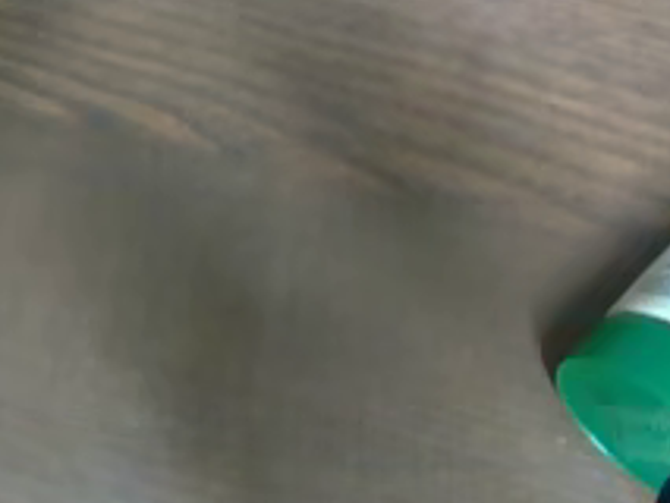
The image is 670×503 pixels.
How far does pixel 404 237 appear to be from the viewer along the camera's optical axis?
1.357 ft

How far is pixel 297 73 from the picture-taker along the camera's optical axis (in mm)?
433

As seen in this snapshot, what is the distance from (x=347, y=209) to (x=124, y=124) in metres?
0.098

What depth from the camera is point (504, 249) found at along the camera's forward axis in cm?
41.7

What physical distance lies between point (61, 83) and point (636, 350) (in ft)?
0.793

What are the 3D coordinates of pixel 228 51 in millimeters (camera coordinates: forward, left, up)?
(433, 46, 86)

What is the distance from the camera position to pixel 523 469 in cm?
38.7

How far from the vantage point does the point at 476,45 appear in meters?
0.449

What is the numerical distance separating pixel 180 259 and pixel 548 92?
17.0cm

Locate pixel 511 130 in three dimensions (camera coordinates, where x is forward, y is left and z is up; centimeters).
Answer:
(43.6, -7.0, 5.1)

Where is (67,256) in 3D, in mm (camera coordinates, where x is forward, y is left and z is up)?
(391, 105, -2)

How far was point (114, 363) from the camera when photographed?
37.9 centimetres

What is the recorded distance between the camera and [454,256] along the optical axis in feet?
1.355

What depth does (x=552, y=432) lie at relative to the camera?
394 millimetres

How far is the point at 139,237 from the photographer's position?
0.398 m
